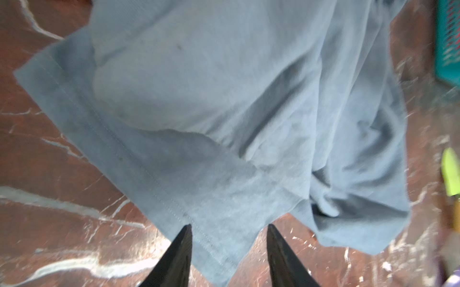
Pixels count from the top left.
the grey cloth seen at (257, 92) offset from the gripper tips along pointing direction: 55 millimeters.
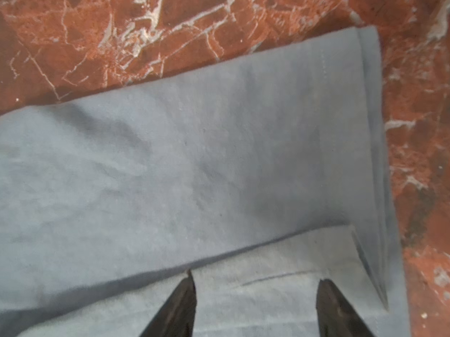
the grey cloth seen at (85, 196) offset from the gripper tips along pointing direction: 55 millimeters.
